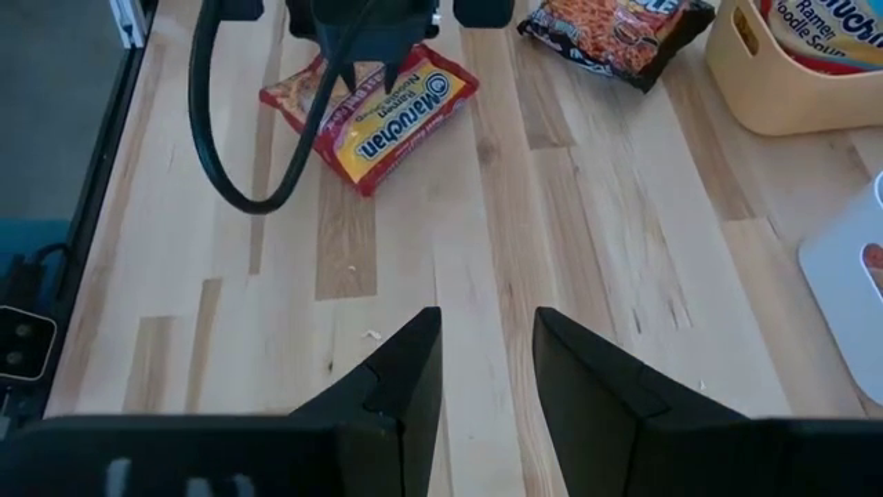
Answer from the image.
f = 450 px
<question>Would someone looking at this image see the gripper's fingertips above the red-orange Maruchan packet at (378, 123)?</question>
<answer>no</answer>
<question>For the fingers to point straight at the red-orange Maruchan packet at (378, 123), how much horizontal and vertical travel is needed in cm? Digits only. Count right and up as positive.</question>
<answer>(-6.4, 2.6)</answer>
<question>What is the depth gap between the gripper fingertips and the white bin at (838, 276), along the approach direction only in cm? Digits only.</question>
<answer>16.9</answer>
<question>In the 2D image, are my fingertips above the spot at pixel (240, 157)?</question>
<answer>no</answer>
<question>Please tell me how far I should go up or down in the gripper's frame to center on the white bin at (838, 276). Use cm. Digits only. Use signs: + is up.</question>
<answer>-6.1</answer>
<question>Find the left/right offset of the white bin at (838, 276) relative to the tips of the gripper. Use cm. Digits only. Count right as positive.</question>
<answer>24.5</answer>
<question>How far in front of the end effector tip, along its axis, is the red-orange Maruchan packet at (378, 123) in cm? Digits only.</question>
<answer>26.9</answer>
